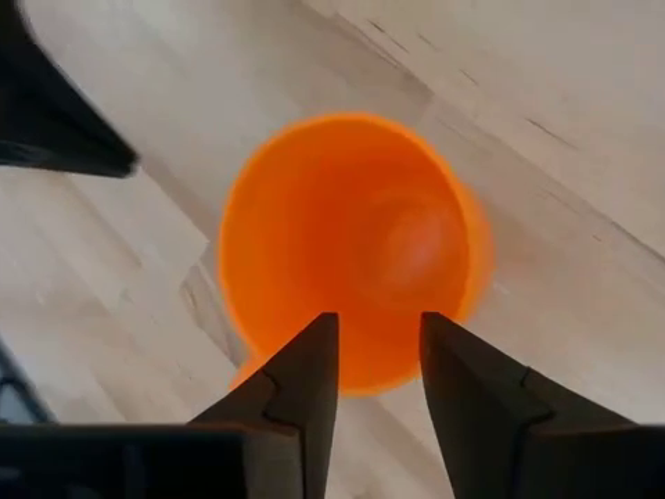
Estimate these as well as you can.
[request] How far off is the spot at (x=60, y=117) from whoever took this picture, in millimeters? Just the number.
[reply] 180
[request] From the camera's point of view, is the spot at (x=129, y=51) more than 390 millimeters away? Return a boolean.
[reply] false
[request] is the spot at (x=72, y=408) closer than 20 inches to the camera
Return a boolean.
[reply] true
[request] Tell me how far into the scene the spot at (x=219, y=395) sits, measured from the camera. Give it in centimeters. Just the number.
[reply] 27.0
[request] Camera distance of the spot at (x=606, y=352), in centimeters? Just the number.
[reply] 18.5
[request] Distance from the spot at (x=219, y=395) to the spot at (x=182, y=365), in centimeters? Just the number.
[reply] 3.3
